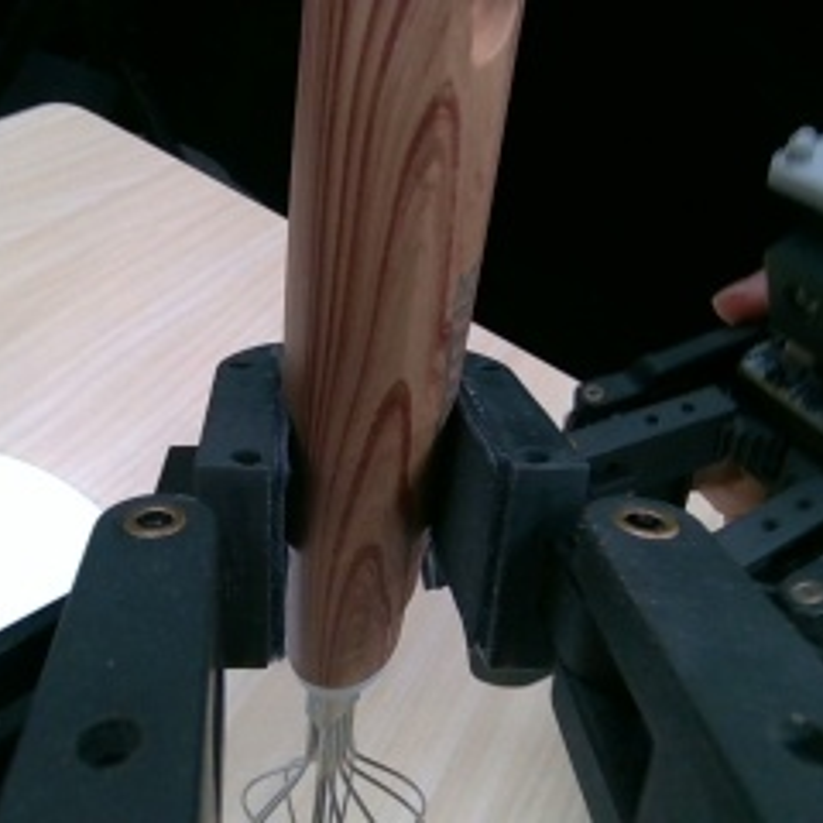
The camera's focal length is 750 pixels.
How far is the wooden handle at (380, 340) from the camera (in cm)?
8.8
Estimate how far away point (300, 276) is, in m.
0.09
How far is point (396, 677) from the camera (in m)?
0.32
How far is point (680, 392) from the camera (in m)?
0.20
